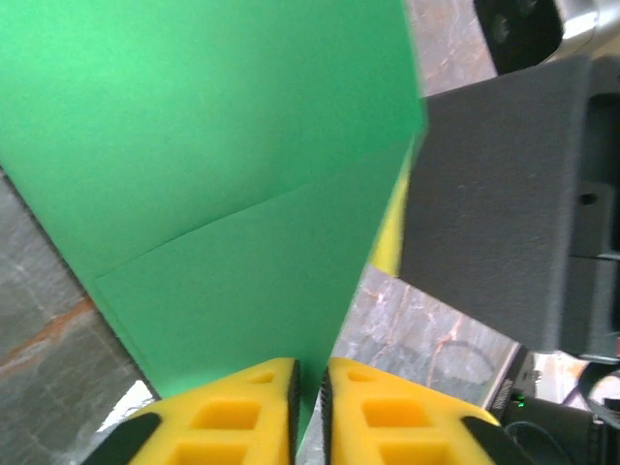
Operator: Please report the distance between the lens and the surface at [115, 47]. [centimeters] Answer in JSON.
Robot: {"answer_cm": 9}
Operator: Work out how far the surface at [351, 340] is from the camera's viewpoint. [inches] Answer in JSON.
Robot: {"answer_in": 7}
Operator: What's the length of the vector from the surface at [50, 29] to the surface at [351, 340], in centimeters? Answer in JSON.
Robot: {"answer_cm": 15}
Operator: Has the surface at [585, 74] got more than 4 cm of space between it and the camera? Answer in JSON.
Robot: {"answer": true}
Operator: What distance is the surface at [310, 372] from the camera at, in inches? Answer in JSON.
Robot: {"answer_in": 3}
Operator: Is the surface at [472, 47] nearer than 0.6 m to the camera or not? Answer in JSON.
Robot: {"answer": true}
